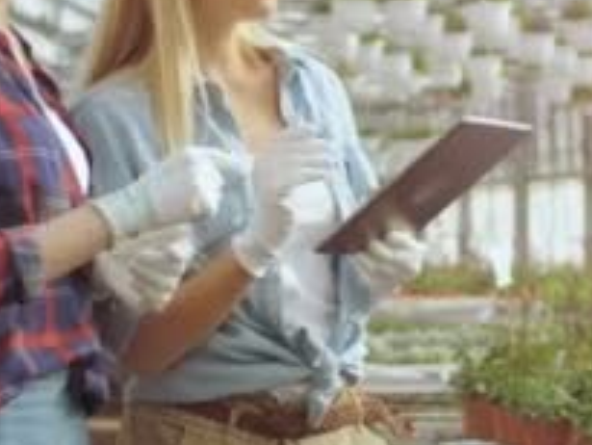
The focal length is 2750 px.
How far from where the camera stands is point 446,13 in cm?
1604

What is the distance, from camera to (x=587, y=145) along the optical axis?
2620 cm

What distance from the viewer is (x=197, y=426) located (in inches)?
92.1

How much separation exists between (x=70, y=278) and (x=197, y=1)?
1.21ft

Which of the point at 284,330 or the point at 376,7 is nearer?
the point at 284,330

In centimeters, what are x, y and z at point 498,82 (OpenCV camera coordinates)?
(128, -88, 1731)

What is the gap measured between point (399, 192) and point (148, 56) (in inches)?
11.5

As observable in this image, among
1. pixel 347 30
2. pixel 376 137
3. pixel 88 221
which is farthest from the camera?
pixel 376 137

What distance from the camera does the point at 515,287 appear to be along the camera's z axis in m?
10.4

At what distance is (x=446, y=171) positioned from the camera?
90.5 inches

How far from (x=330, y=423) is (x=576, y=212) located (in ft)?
95.3

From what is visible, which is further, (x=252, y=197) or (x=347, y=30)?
(x=347, y=30)

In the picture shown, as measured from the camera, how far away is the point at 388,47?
18309 mm

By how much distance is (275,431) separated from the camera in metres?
2.34

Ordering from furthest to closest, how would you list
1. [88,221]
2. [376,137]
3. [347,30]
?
[376,137]
[347,30]
[88,221]

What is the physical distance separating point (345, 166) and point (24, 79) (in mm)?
409

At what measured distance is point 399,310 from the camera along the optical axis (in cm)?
1192

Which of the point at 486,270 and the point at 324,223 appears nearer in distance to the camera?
the point at 324,223

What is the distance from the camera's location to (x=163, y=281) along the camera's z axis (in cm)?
213

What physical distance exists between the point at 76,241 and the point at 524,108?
86.2 feet

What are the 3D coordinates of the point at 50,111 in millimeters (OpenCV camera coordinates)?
(-197, -89, 2201)

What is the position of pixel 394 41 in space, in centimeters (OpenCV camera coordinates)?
(65, -119, 1814)

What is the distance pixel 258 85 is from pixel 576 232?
28712mm
